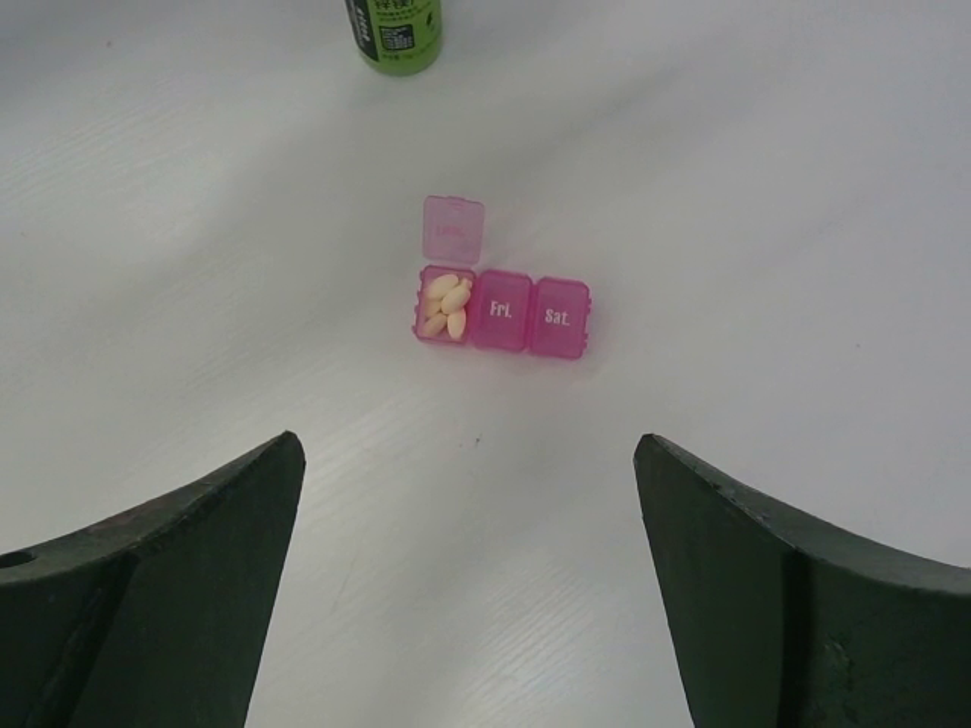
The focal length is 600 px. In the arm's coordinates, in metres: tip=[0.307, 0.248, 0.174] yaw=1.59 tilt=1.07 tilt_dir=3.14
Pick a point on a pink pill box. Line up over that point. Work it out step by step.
Pink pill box: at (513, 314)
Where the gripper would land: (461, 469)
Offset right in the picture ≈ 0.024 m
Offset up in the picture ≈ 0.075 m
Picture right, in the arm's axes = (cos(yaw), sin(yaw)) = (cos(1.59), sin(1.59)) = (-0.019, 1.000)
Picture up, in the arm's axes = (-sin(yaw), cos(yaw)) = (-1.000, -0.019)
Move = offset right × picture right + offset up × picture up = 0.024 × (-0.019, 1.000) + 0.075 × (-1.000, -0.019) = (-0.075, 0.023) m
Goal = tip + move = (0.307, 0.248) + (-0.075, 0.023) = (0.232, 0.271) m
Length of the move = √((-0.075)² + 0.023²) = 0.078 m
Lined up already (within 0.02 m)? 0.078 ≥ 0.02, so no
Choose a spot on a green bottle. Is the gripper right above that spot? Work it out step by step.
Green bottle: at (396, 31)
Where the gripper would land: (461, 469)
Offset right in the picture ≈ -0.036 m
Offset up in the picture ≈ 0.217 m
Picture right, in the arm's axes = (cos(yaw), sin(yaw)) = (cos(1.59), sin(1.59)) = (-0.019, 1.000)
Picture up, in the arm's axes = (-sin(yaw), cos(yaw)) = (-1.000, -0.019)
Move = offset right × picture right + offset up × picture up = -0.036 × (-0.019, 1.000) + 0.217 × (-1.000, -0.019) = (-0.216, -0.040) m
Goal = tip + move = (0.307, 0.248) + (-0.216, -0.040) = (0.091, 0.208) m
Length of the move = √((-0.216)² + (-0.040)²) = 0.220 m
Lined up (within 0.02 m)? 0.220 ≥ 0.02, so no
